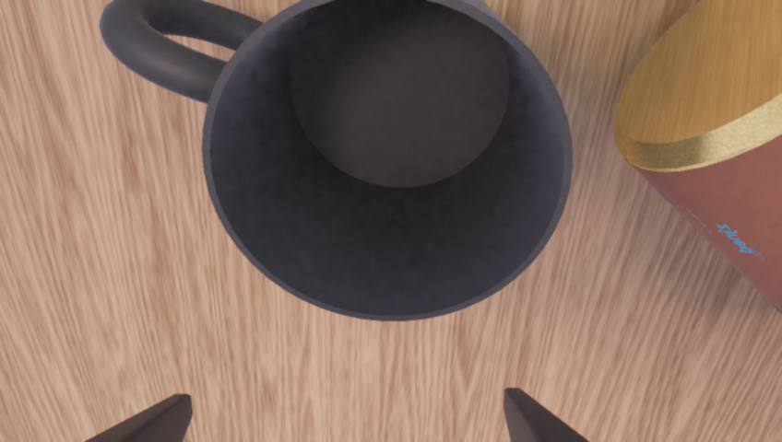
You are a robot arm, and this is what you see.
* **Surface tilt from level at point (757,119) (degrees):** 47°
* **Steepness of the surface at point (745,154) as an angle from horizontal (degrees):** 25°
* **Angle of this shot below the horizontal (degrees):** 59°
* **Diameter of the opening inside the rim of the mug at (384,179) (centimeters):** 7 cm
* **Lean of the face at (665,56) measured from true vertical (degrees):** 0°
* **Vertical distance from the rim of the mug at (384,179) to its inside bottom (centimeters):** 6 cm
